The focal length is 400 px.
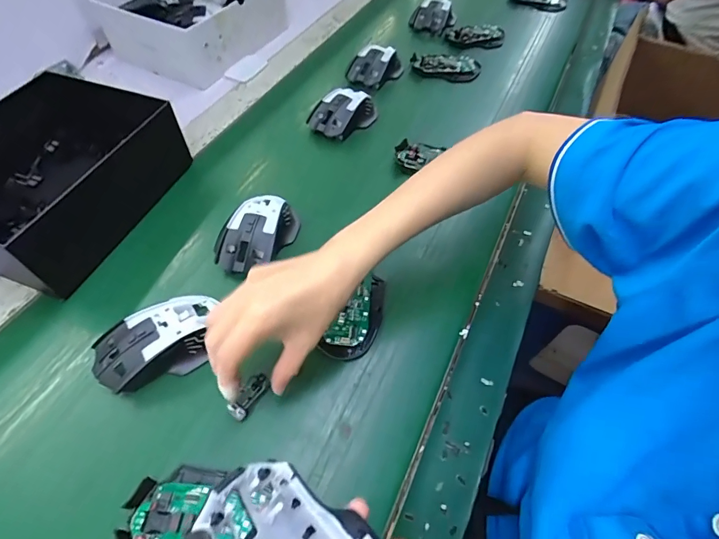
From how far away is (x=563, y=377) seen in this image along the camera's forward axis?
115.8 centimetres

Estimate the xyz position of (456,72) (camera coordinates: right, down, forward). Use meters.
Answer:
(0.154, -0.313, 0.640)

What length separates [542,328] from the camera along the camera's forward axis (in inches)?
33.14

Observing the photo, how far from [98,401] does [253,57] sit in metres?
0.57

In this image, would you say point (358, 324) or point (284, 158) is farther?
point (284, 158)

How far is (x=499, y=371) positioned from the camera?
0.38 m

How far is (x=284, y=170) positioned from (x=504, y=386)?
0.52m

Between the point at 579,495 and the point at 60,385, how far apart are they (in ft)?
1.38

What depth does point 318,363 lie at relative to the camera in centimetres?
37.1

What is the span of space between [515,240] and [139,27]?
1.973 ft

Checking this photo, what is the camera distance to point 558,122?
0.35m

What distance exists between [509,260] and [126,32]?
638 millimetres

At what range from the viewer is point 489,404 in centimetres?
36.0

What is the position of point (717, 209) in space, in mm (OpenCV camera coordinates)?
(203, -34, 229)

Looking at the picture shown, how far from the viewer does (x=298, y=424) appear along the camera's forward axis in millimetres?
343

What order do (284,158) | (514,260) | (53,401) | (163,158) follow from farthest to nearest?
(284,158)
(163,158)
(514,260)
(53,401)

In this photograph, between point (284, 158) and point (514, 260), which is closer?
point (514, 260)

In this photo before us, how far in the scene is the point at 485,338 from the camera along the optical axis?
1.302 feet

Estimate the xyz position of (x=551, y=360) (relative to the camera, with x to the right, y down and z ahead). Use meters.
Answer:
(0.572, 0.270, 1.199)

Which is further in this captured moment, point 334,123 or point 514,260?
point 334,123

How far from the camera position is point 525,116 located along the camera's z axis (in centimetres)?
36.2

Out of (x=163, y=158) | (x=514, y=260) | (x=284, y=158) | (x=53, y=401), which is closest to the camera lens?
(x=53, y=401)

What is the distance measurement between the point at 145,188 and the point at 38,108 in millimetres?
165
